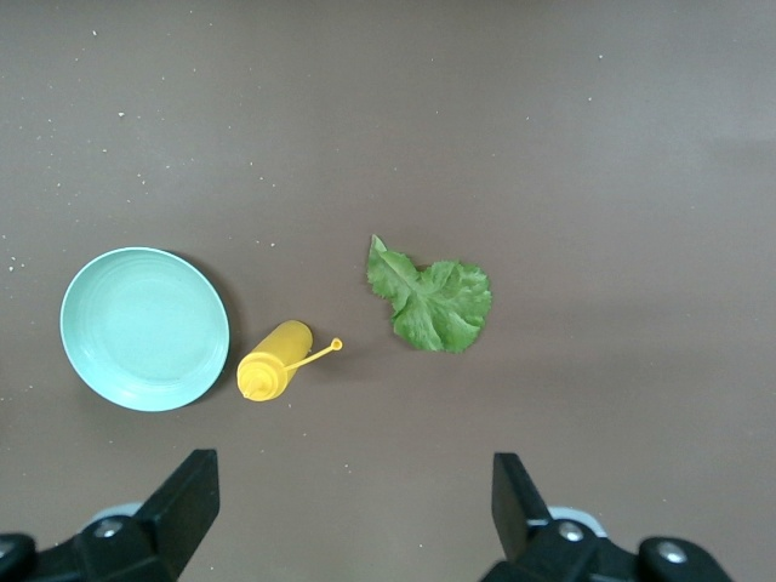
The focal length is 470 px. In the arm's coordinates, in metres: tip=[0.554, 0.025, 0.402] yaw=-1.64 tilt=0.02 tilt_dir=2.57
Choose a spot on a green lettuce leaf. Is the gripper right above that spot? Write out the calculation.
Green lettuce leaf: at (440, 302)
Spot straight below the gripper: (382, 297)
Offset right in the picture ≈ 0.069 m
Offset up in the picture ≈ -0.006 m
Picture right, in the arm's axes = (cos(yaw), sin(yaw)) = (cos(-1.64), sin(-1.64)) = (-0.069, -0.998)
Picture up, in the arm's axes = (-sin(yaw), cos(yaw)) = (0.998, -0.069)
Move = offset right × picture right + offset up × picture up = 0.069 × (-0.069, -0.998) + (-0.006) × (0.998, -0.069) = (-0.011, -0.068) m
Target = tip + move = (0.554, 0.025) + (-0.011, -0.068) = (0.543, -0.043) m
Length of the move = √((-0.011)² + (-0.068)²) = 0.069 m
Lined up (within 0.02 m)? 0.069 ≥ 0.02, so no
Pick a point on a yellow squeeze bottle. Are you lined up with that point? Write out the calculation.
Yellow squeeze bottle: at (268, 369)
Spot straight below the gripper: (382, 297)
Offset right in the picture ≈ -0.100 m
Offset up in the picture ≈ -0.044 m
Picture right, in the arm's axes = (cos(yaw), sin(yaw)) = (cos(-1.64), sin(-1.64)) = (-0.069, -0.998)
Picture up, in the arm's axes = (-sin(yaw), cos(yaw)) = (0.998, -0.069)
Move = offset right × picture right + offset up × picture up = -0.100 × (-0.069, -0.998) + (-0.044) × (0.998, -0.069) = (-0.037, 0.103) m
Target = tip + move = (0.554, 0.025) + (-0.037, 0.103) = (0.517, 0.128) m
Length of the move = √((-0.037)² + 0.103²) = 0.109 m
Lined up (within 0.02 m)? 0.109 ≥ 0.02, so no
